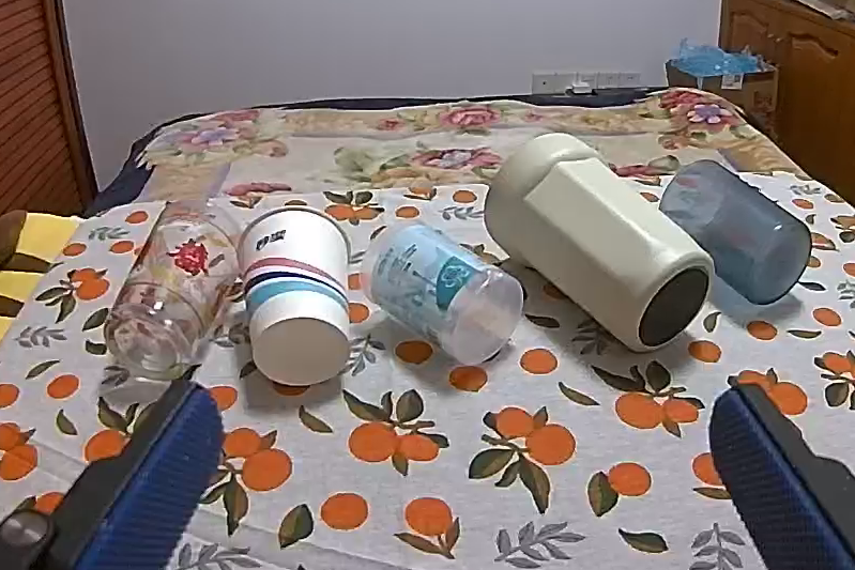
Should the large cream mug be moved right or left so that it lands in the horizontal middle of the photo? left
Based on the photo, is the white paper cup at (296, 296) narrow enough to grip with fingers that open to 9.9 centimetres? (Y/N) Y
Getting the blue translucent cup at (737, 235) to the large cream mug means moving it which way on screen, right or left? left
To place the large cream mug at the white paper cup at (296, 296), which direction across the image would it travel, left or right? left
